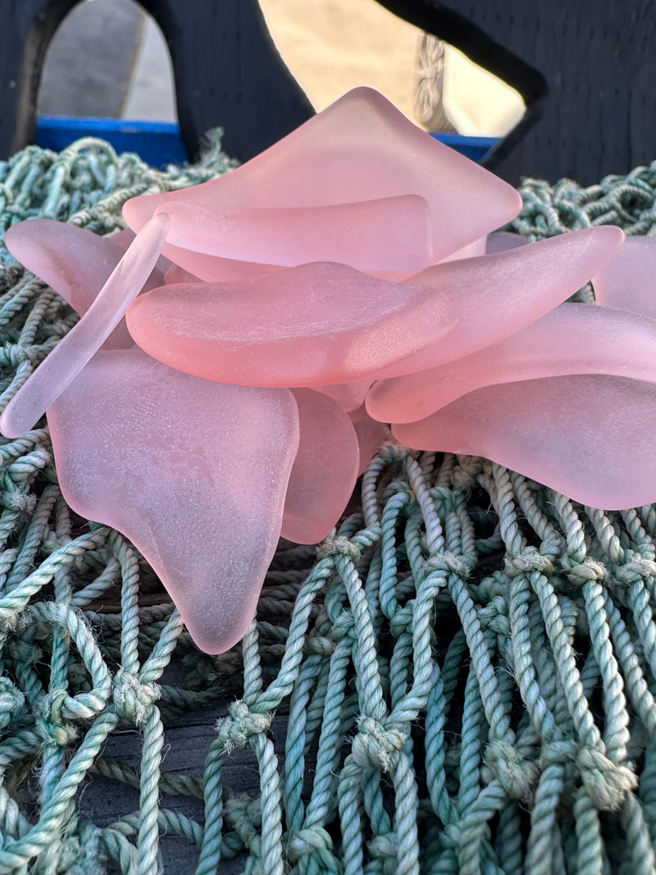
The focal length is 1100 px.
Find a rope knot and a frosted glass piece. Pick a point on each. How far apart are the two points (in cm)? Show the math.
Rope knot: pixel (604, 779), depth ~ 23.1 cm
Frosted glass piece: pixel (354, 171), depth ~ 31.3 cm
Gap in the image plane ~ 15.6 cm
Depth gap = 31.3 - 23.1 = 8.2 cm
Distance = sqrt(gap in the image plane**2 + depth gap**2) = sqrt(15.6**2 + 8.2**2) = 17.6 cm
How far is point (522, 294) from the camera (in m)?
0.285
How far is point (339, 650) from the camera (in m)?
0.269
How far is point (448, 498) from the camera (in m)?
0.298
